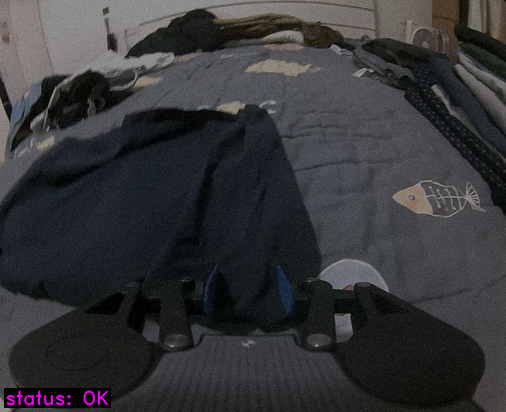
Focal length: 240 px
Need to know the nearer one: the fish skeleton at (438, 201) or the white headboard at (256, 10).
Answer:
the fish skeleton
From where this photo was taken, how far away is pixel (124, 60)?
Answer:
60.6 cm
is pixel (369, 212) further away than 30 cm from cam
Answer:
no
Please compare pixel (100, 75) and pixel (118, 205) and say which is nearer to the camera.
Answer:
pixel (118, 205)
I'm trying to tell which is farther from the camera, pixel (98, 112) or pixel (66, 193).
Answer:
pixel (98, 112)
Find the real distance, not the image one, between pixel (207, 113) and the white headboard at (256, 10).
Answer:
146.4 cm
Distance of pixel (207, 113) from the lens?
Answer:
33.9 cm
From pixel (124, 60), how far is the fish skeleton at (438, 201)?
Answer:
87.1 cm
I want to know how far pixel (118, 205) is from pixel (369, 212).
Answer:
24.8 cm
